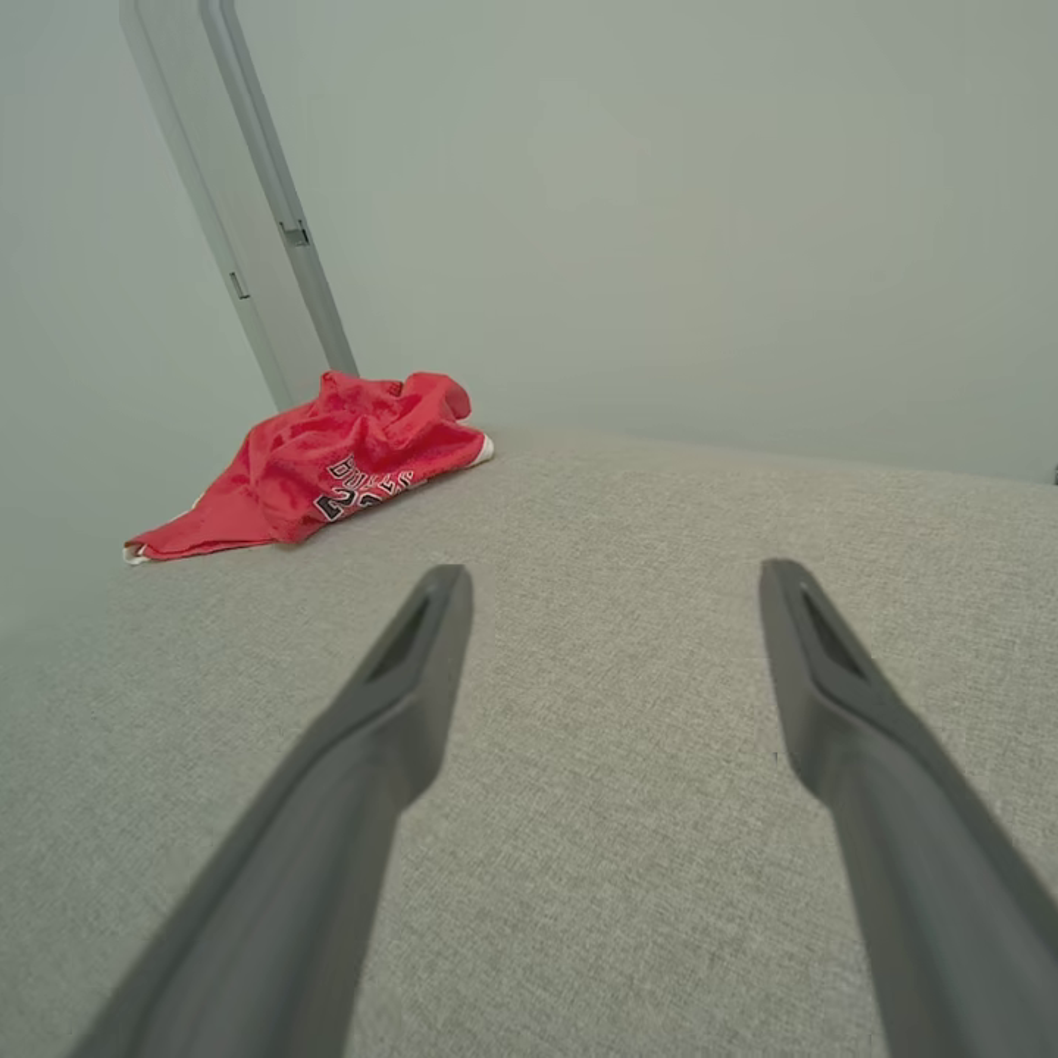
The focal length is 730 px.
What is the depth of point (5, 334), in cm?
76.4
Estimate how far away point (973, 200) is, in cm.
58.7
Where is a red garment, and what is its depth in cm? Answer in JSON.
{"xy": [357, 445], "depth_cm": 48.6}
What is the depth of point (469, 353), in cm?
98.8
